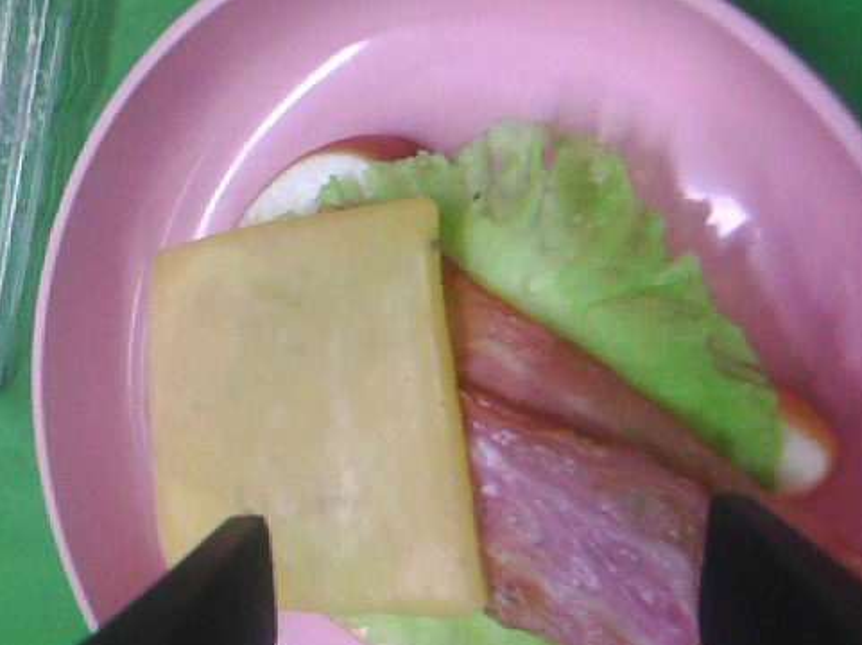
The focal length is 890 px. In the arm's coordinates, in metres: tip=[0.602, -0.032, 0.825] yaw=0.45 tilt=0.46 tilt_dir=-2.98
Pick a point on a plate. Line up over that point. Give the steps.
Plate: pixel (423, 40)
Where the gripper would land: (589, 446)
Error right in the image ≈ -0.048 m
Error up in the image ≈ 0.076 m
Image right, in the arm's axes = (cos(yaw), sin(yaw)) = (cos(0.45), sin(0.45)) = (0.900, 0.435)
Image up, in the arm's axes = (-sin(yaw), cos(yaw)) = (-0.435, 0.900)
Move = error right * image right + error up * image up = -0.048 * (0.900, 0.435) + 0.076 * (-0.435, 0.900) = (-0.076, 0.048) m
Target = tip + move = (0.602, -0.032) + (-0.076, 0.048) = (0.526, 0.016) m
Distance to move = sqrt((-0.076)^2 + 0.048^2) = 0.090 m
Lined up to begin with (within 0.02 m)? 0.090 >= 0.02, so no
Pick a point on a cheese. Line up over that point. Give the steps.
Cheese: pixel (303, 407)
Where the gripper would land: (589, 446)
Error right in the image ≈ -0.061 m
Error up in the image ≈ 0.000 m
Image right, in the arm's axes = (cos(yaw), sin(yaw)) = (cos(0.45), sin(0.45)) = (0.900, 0.435)
Image up, in the arm's axes = (-sin(yaw), cos(yaw)) = (-0.435, 0.900)
Move = error right * image right + error up * image up = -0.061 * (0.900, 0.435) + 0.000 * (-0.435, 0.900) = (-0.055, -0.027) m
Target = tip + move = (0.602, -0.032) + (-0.055, -0.027) = (0.547, -0.059) m
Distance to move = sqrt((-0.055)^2 + (-0.027)^2) = 0.061 m
Lined up to begin with (within 0.02 m)? 0.061 >= 0.02, so no
